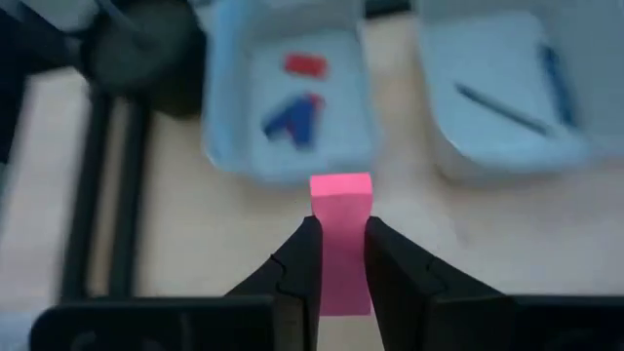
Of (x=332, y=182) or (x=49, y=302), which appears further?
(x=49, y=302)

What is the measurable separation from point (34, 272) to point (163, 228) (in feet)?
0.457

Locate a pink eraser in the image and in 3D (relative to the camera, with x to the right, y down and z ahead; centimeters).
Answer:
(342, 234), at (0.9, 1.8, 10.1)

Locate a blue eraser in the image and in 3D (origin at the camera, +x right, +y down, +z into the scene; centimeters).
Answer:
[294,116], at (-2.0, -6.5, 33.1)

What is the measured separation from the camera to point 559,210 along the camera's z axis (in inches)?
10.32

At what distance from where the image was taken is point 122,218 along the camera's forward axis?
319mm

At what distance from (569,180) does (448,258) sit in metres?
0.124

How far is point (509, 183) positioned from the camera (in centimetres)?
27.6

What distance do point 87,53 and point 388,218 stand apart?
1.057 feet

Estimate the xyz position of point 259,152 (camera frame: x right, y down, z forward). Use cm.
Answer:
(-5.7, -2.7, 32.8)

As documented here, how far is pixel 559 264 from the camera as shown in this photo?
0.822ft

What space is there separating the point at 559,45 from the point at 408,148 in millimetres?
173

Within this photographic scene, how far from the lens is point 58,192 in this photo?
1.140ft

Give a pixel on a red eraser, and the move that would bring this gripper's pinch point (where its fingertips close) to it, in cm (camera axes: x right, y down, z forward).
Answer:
(304, 66), offset (-2.1, -14.2, 23.6)

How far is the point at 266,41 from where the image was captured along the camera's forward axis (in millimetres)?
360

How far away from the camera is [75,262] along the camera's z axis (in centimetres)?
31.3

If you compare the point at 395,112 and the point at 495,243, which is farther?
the point at 395,112

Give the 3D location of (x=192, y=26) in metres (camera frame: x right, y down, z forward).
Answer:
(-0.108, -0.135, 0.278)

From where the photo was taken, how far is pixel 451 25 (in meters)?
0.329
